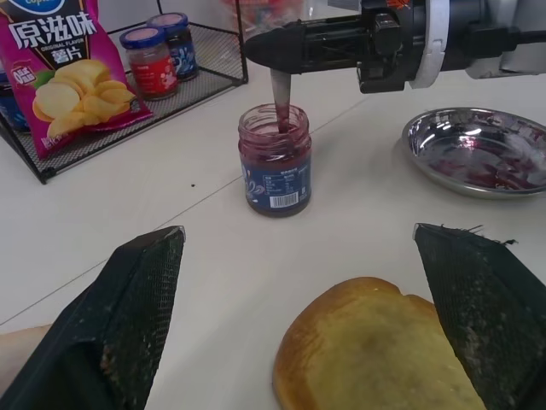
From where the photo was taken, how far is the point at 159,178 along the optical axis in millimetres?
348

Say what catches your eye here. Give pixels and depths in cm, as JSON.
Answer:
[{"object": "jam", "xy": [275, 164], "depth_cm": 25.2}, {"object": "spoon", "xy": [281, 98], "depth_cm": 25.1}]

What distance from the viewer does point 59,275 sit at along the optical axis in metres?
0.263

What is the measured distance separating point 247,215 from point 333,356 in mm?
148

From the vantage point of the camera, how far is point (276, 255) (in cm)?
26.3

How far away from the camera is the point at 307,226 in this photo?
0.929 feet

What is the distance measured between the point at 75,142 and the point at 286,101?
0.939ft

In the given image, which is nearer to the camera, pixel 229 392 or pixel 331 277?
pixel 229 392

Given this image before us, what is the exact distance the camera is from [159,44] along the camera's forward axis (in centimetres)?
44.4

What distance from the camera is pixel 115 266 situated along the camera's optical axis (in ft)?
0.230

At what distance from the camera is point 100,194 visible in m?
0.335

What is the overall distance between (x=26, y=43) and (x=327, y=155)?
1.021 feet

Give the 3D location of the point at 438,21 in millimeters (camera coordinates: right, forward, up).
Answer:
(91, 184, 102)

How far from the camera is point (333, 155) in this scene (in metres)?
0.356

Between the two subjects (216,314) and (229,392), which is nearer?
(229,392)

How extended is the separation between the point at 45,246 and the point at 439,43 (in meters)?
0.330

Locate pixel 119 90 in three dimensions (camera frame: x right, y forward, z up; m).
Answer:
(-0.178, 0.388, 0.134)

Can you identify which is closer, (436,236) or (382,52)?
(436,236)
